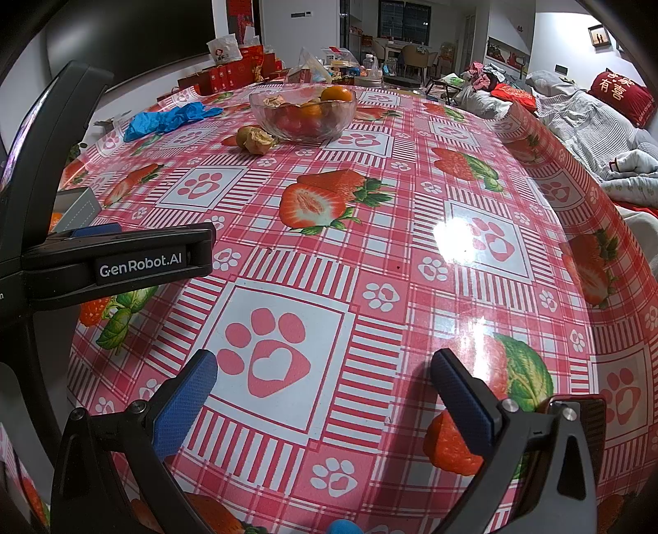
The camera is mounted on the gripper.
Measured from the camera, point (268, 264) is 14.8 cm away.
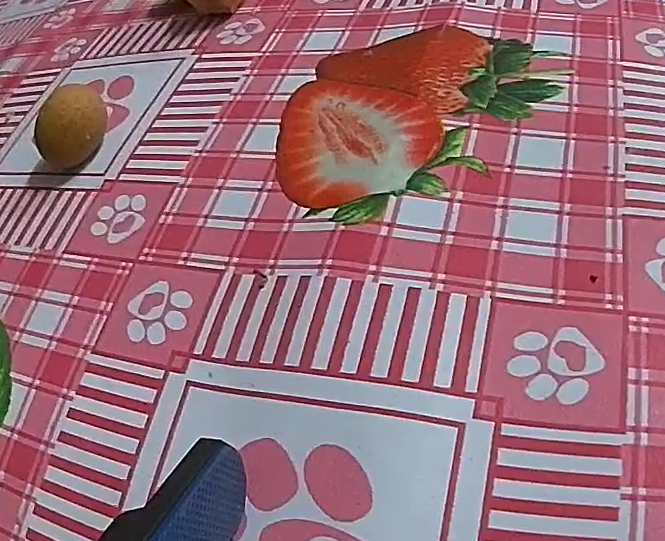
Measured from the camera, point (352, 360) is 13.1 cm away.
